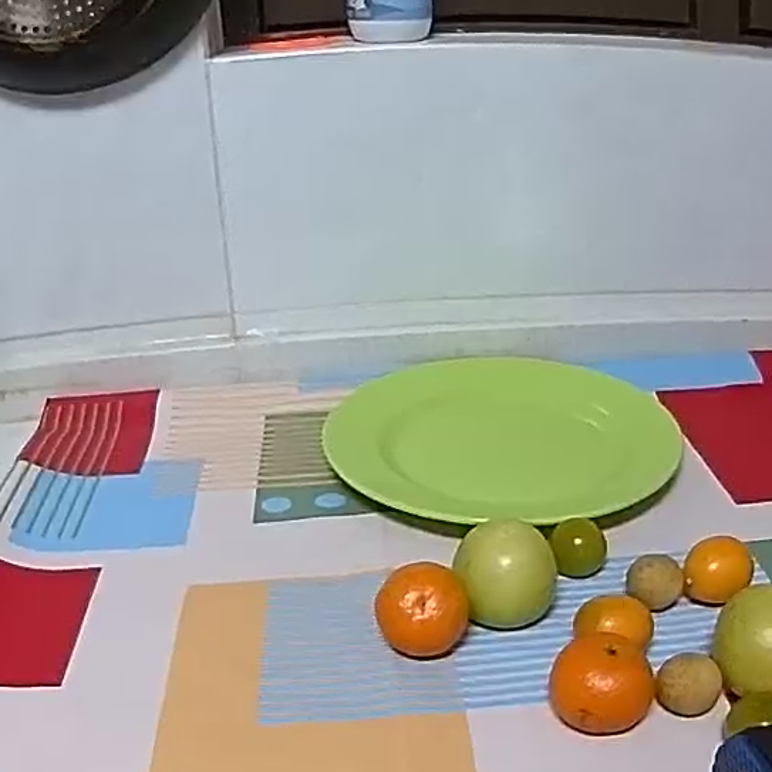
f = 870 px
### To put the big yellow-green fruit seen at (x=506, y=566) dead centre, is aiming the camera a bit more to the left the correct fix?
no

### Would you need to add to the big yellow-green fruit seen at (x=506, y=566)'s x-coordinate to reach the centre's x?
no

